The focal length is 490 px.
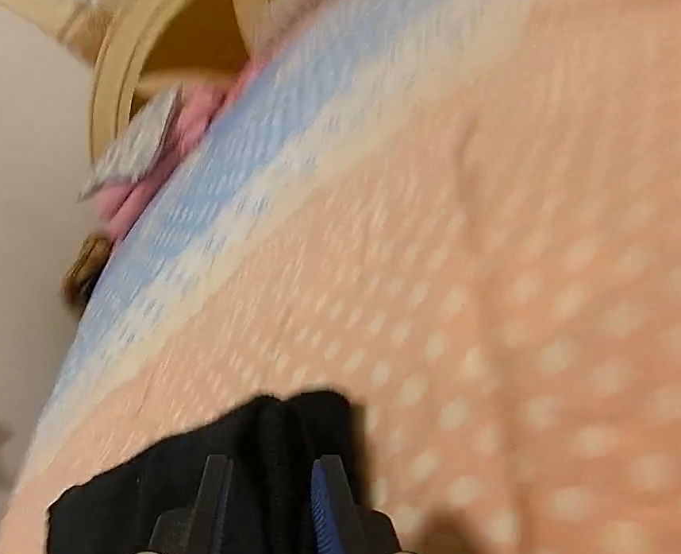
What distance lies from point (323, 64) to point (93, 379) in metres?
0.613

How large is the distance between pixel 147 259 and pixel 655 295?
0.902m

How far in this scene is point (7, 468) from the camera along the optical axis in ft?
4.790

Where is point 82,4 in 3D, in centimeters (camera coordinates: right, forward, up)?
(-93.6, 150.3, 110.6)

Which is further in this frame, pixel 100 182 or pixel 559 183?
pixel 100 182

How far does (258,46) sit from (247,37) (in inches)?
7.86

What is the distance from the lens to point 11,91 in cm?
165.1

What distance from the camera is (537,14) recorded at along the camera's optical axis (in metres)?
0.307

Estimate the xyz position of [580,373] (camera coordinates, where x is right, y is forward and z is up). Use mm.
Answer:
(71, 129, -26)

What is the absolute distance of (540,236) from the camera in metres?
0.171

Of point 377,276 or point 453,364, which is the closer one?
point 453,364

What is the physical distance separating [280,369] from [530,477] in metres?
0.158

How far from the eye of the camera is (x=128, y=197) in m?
1.461

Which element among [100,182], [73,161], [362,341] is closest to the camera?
[362,341]

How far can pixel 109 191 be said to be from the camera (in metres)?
1.479

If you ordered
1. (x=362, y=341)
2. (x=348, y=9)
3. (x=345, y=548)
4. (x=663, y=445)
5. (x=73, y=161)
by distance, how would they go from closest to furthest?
(x=345, y=548)
(x=663, y=445)
(x=362, y=341)
(x=348, y=9)
(x=73, y=161)

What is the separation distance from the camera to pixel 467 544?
0.120 meters

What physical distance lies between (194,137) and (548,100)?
1.343m

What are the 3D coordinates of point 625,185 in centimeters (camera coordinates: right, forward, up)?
(10.2, 15.2, 3.5)

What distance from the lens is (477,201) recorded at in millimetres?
215

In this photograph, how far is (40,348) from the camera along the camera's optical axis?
1891 mm

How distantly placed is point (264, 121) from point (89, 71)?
1.366 m

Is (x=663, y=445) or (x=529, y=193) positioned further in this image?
(x=529, y=193)
